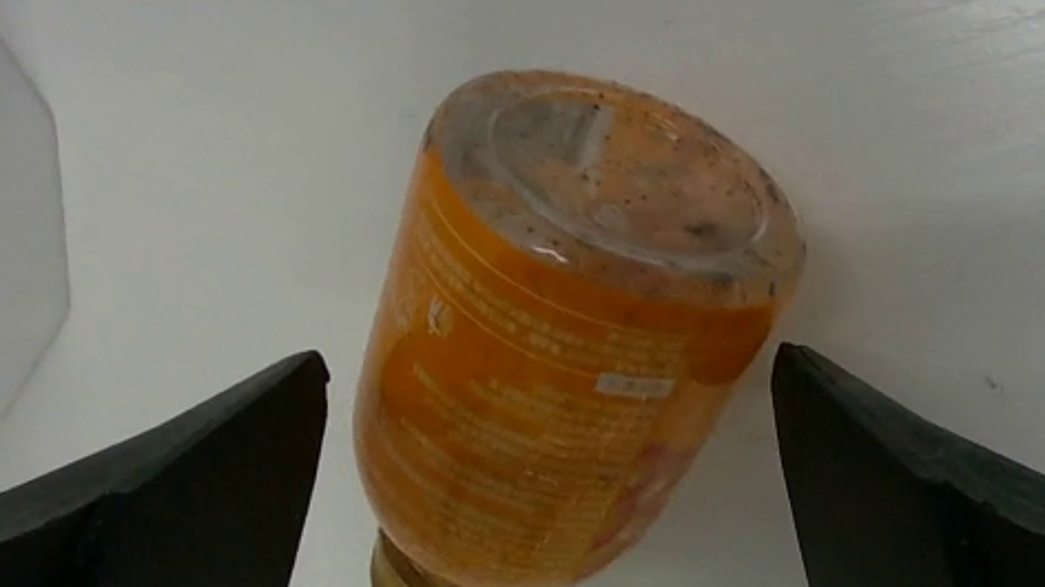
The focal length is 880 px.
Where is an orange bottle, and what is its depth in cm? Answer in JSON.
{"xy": [598, 262], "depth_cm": 11.9}
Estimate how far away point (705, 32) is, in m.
0.178
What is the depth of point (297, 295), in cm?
23.6
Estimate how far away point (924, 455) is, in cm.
9.5
